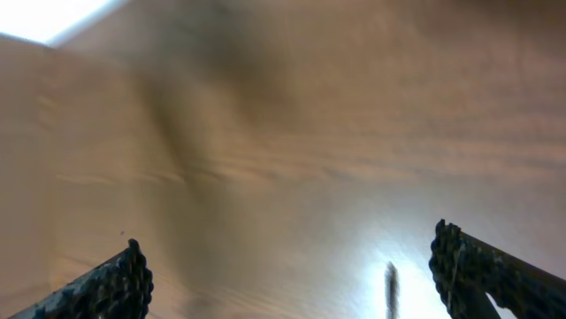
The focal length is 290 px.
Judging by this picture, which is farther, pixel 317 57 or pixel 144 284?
pixel 317 57

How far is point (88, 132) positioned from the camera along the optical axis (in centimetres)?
61.4

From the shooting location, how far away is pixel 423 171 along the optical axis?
272 mm

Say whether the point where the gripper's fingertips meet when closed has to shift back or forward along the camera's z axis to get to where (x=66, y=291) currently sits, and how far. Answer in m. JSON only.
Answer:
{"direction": "back", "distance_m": 0.027}

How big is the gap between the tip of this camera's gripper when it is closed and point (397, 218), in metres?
0.225

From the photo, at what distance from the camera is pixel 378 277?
0.298m

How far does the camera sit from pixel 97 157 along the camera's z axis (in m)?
0.597

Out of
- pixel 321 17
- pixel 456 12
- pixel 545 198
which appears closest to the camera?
pixel 545 198

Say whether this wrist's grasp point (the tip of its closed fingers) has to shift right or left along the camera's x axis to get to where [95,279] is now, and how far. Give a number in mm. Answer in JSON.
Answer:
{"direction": "left", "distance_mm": 47}

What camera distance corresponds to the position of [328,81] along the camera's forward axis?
1.046ft

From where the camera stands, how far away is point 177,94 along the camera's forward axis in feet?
1.488

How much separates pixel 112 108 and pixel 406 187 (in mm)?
545

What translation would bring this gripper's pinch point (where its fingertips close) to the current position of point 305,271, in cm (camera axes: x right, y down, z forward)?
(3.0, 10.1, 24.8)

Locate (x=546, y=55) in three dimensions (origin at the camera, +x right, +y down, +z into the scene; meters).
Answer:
(0.208, -0.080, 0.223)

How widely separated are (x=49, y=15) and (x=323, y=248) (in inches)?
27.84

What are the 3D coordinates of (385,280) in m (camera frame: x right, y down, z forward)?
(0.108, 0.126, 0.294)

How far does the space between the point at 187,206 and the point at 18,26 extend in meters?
0.595

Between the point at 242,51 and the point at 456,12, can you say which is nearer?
the point at 456,12

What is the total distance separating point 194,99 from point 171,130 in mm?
71

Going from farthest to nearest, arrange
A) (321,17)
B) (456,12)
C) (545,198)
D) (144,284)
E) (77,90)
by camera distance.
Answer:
1. (77,90)
2. (321,17)
3. (456,12)
4. (545,198)
5. (144,284)

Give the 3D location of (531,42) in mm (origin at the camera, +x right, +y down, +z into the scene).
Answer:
(200, -93, 227)

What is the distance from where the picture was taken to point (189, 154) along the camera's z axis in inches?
17.48

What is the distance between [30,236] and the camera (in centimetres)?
70.2

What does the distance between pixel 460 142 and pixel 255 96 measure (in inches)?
9.29

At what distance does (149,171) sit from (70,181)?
313 millimetres

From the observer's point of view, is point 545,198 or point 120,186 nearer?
point 545,198

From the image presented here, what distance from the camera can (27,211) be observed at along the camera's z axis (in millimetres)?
696
